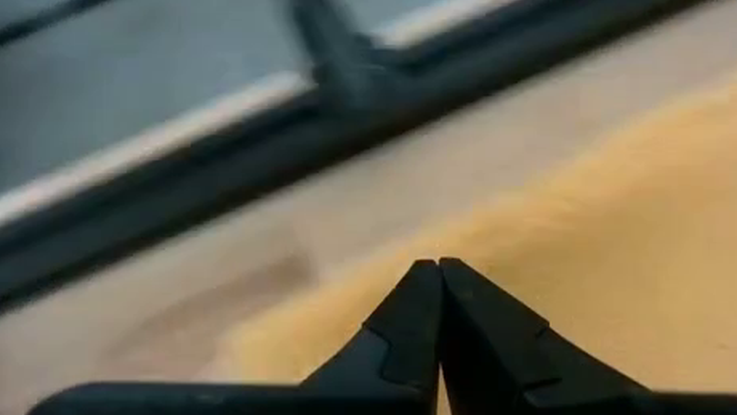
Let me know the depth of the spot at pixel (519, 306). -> 8.1 centimetres.
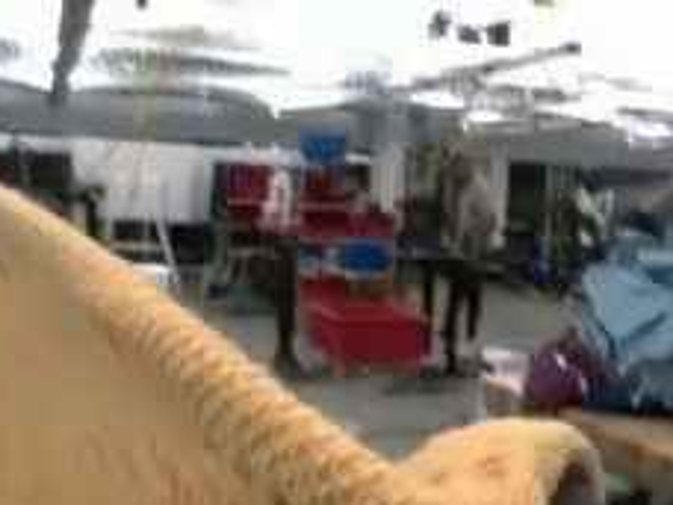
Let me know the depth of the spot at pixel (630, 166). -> 577.8 centimetres.
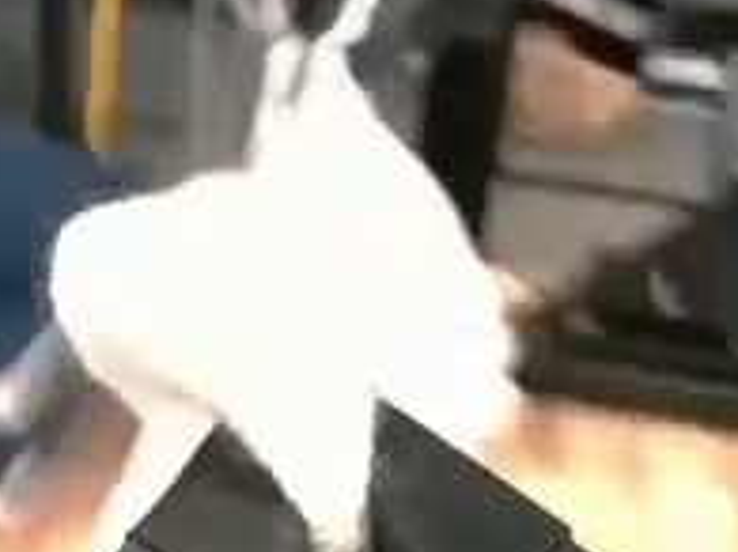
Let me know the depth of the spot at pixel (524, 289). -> 95.6 centimetres.
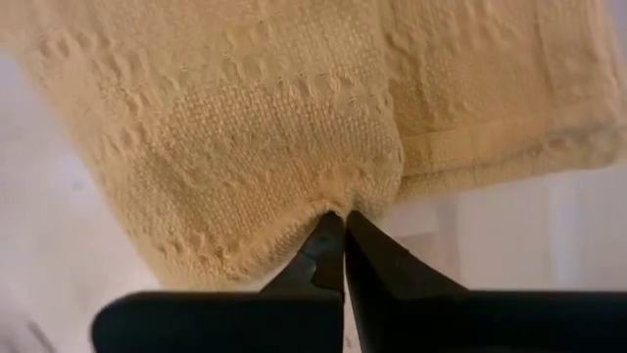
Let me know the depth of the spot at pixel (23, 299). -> 20.9 centimetres.
